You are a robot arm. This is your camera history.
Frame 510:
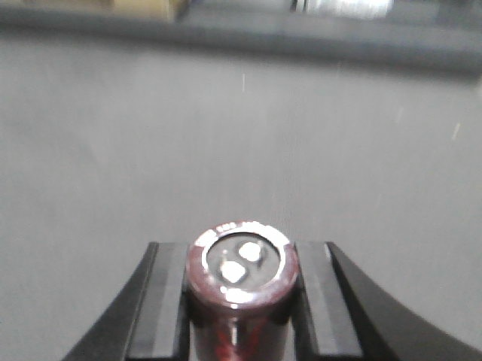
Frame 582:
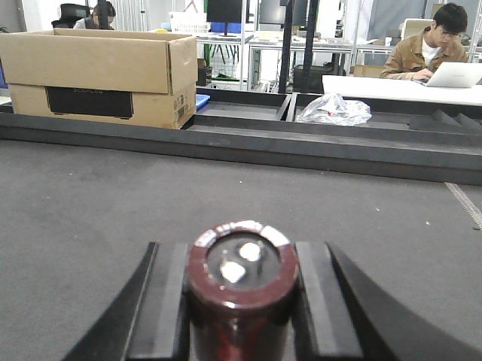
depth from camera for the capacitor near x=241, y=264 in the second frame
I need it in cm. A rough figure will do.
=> Roughly 10 centimetres.
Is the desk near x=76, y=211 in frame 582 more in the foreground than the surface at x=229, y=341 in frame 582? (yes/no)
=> No.
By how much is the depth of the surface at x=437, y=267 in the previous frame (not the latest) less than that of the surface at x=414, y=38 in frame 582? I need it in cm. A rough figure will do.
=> 208 centimetres.
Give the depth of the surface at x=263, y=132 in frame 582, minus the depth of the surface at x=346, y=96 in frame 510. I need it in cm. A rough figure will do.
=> 47 centimetres.
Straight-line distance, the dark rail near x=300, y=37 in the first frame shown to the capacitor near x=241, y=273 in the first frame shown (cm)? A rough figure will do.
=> Roughly 78 centimetres.
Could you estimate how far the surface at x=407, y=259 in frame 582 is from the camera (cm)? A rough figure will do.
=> Roughly 62 centimetres.
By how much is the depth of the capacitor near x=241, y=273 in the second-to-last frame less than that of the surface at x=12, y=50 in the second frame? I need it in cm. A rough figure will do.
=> 89 centimetres.
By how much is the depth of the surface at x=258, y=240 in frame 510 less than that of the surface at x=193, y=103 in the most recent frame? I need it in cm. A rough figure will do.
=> 111 centimetres.
